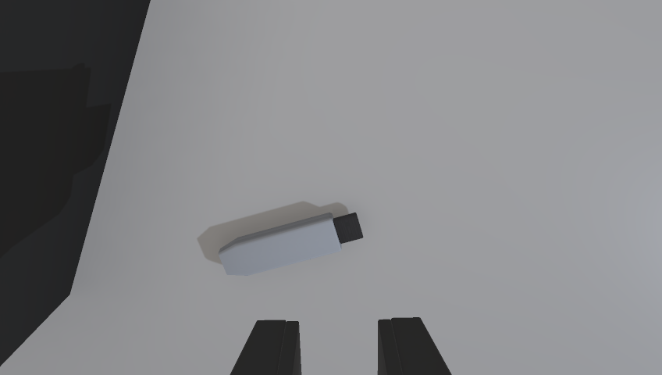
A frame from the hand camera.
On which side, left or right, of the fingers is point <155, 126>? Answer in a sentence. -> That's left.
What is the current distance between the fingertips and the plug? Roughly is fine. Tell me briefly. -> Roughly 5 centimeters.
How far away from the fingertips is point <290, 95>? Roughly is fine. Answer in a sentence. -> It's 7 centimeters.
